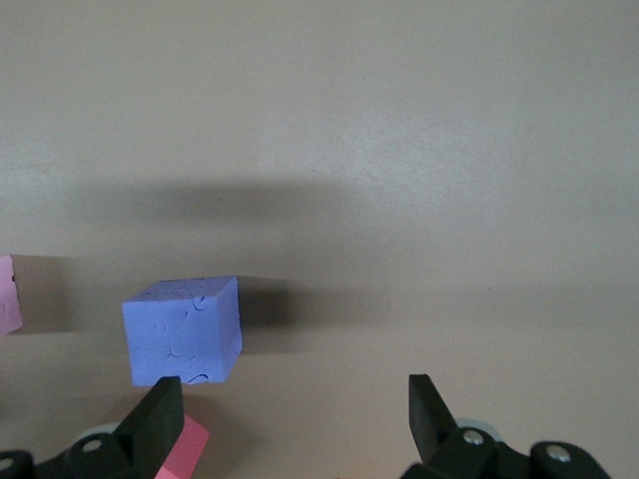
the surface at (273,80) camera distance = 11in.
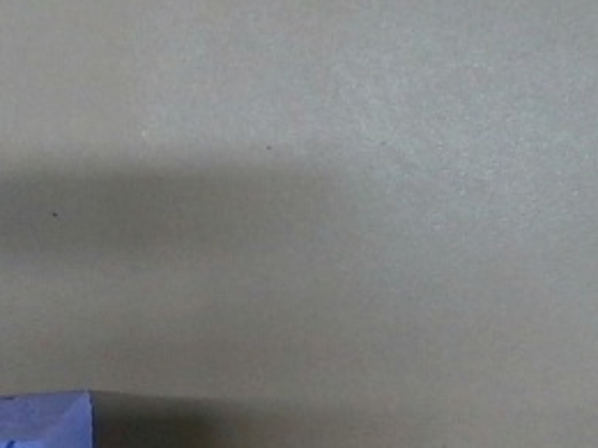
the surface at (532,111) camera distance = 12in.
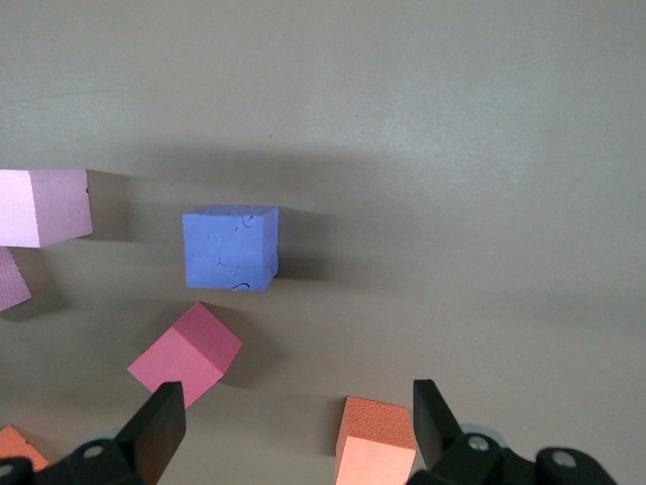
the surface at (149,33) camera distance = 13in.
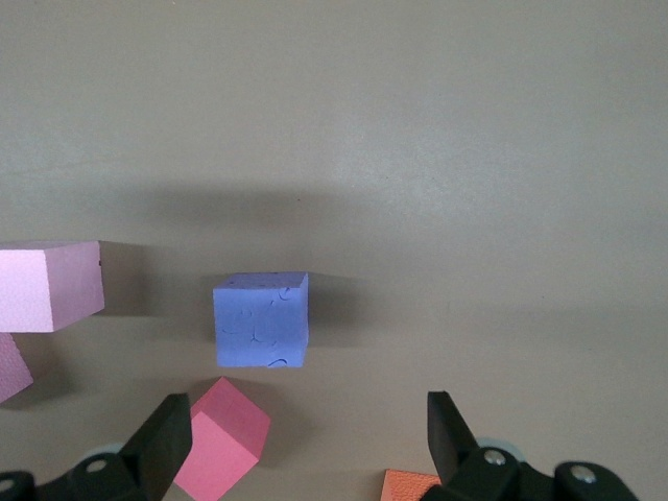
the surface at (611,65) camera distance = 13in.
